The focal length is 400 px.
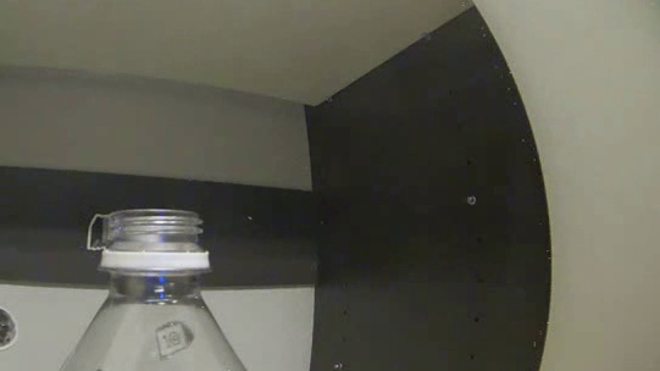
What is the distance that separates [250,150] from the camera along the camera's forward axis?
1.303 feet

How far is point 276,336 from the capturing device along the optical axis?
37.3 centimetres

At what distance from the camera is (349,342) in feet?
1.17

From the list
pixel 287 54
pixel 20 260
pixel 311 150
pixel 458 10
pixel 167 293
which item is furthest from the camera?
pixel 311 150

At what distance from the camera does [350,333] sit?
35.7cm

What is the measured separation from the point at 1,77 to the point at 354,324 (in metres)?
0.42

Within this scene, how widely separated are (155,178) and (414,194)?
0.23 meters

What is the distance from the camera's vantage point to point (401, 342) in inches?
11.99

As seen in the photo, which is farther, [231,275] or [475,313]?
[231,275]

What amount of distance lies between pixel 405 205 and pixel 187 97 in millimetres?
234

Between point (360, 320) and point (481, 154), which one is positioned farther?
point (360, 320)

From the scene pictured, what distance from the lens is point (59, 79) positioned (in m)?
0.29

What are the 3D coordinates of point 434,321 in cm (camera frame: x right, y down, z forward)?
(9.0, 11.1, 28.3)

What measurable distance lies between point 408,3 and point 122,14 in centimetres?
22.7

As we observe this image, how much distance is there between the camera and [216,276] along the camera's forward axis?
343 millimetres

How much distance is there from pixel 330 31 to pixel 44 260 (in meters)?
0.33

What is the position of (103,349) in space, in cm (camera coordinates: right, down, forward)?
(-5.8, 5.1, 8.5)

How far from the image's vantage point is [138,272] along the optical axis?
9.3cm

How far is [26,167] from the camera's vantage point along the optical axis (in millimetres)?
254

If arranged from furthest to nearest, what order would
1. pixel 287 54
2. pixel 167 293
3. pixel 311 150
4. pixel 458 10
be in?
pixel 311 150, pixel 287 54, pixel 458 10, pixel 167 293

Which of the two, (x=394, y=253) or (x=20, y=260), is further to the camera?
(x=394, y=253)

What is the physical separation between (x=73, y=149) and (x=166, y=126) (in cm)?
9.1

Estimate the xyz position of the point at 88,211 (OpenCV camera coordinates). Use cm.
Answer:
(-19.7, 2.3, 28.1)
